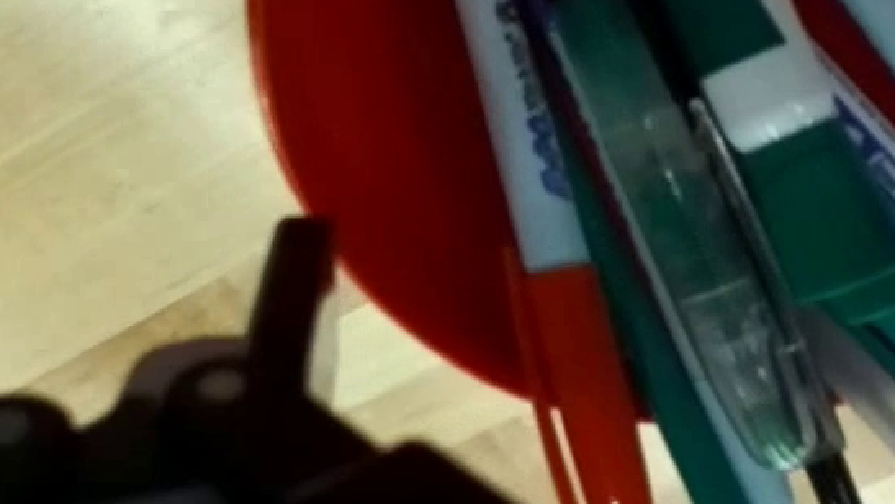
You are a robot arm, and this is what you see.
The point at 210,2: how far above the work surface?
Around 0mm
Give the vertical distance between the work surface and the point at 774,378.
Around 94mm
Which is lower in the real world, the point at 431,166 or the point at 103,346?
The point at 103,346
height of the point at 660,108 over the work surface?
Around 70mm
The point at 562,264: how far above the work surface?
Around 77mm
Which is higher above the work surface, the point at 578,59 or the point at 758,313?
The point at 758,313
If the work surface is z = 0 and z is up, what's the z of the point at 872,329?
Around 88mm
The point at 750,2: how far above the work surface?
Around 68mm
